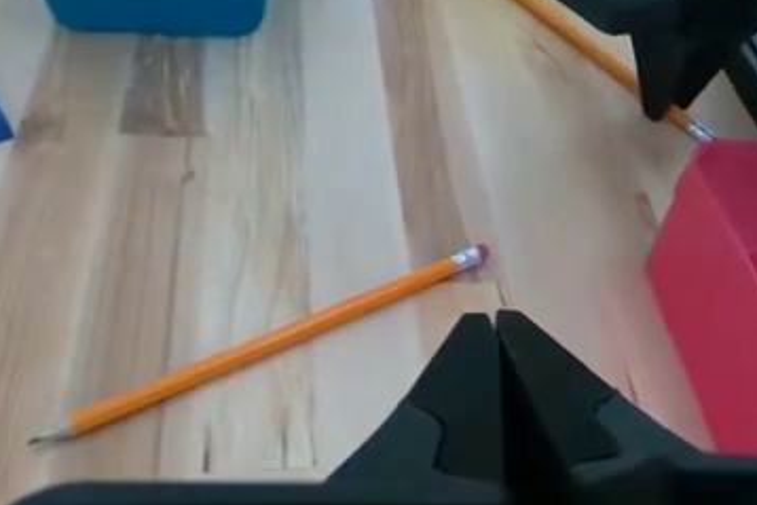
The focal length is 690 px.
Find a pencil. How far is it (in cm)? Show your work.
Position in the image: (267, 345)
Edge pixels: (31, 443), (489, 251)
Apparent span = sqrt((489 - 31)^2 + (443 - 251)^2) = 497 px
Real span ≈ 19.0 cm
Depth = focal length * real span / apparent span = 690 * 19.0 / 497 = 26.4 cm
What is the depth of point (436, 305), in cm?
29.2
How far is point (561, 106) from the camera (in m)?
0.391
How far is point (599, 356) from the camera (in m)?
0.289
